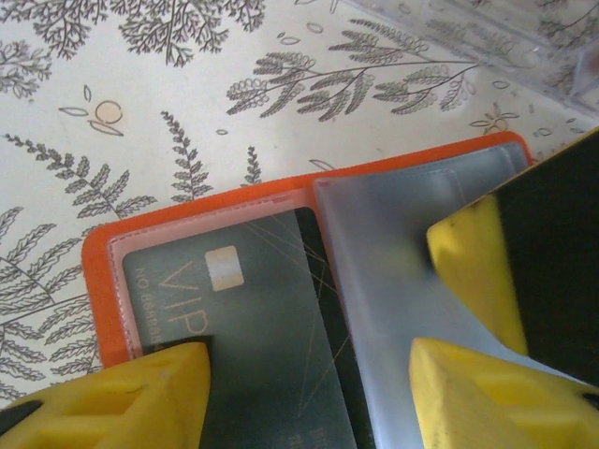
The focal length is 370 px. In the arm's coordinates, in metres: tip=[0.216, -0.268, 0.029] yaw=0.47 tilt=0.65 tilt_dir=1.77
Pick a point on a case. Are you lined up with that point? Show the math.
Case: pixel (539, 42)
Going straight down, the gripper lands at: (304, 354)
Gap right in the image: about 0.092 m
Gap up in the image: about 0.109 m
Image right, in the arm's axes = (cos(yaw), sin(yaw)) = (cos(0.47), sin(0.47)) = (0.892, 0.453)
Image up, in the arm's axes = (-sin(yaw), cos(yaw)) = (-0.453, 0.892)
Move = gap right * image right + gap up * image up = 0.092 * (0.892, 0.453) + 0.109 * (-0.453, 0.892) = (0.033, 0.139) m
New position = tip + move = (0.216, -0.268) + (0.033, 0.139) = (0.249, -0.129) m
Length of the move = sqrt(0.033^2 + 0.139^2) = 0.143 m
Lined up (within 0.02 m)? 0.143 >= 0.02, so no
